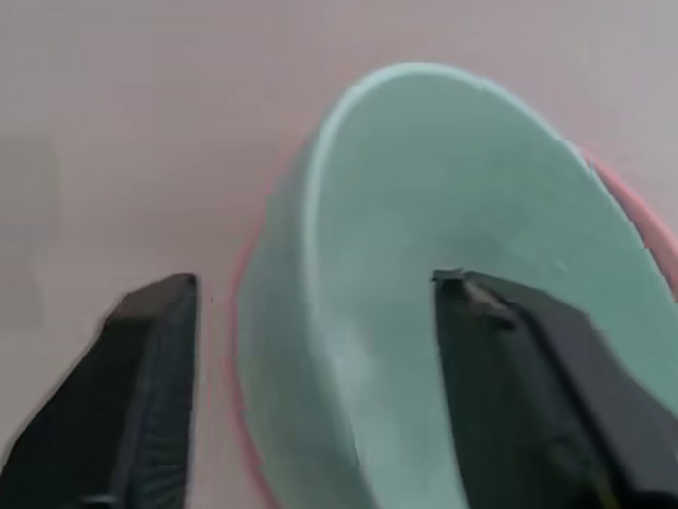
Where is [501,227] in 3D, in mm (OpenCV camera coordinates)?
(46, -8, 198)

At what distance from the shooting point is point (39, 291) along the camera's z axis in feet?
0.578

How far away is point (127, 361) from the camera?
6.9 centimetres

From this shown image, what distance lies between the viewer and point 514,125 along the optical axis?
7.34 inches

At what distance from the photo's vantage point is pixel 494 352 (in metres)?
0.079

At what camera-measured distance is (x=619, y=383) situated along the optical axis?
0.071m

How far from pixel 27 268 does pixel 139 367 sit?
0.127m

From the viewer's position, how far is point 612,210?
0.193m

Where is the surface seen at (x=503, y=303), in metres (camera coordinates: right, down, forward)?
(0.019, 0.006, 0.082)

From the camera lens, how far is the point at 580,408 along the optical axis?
67 millimetres

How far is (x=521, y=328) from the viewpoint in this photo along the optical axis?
7.6 cm

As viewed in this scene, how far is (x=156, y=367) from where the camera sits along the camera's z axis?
7.0cm

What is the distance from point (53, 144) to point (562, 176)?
147mm

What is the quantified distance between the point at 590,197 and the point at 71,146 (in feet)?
0.493

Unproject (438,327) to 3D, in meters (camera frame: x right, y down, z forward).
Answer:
(0.015, 0.011, 0.104)
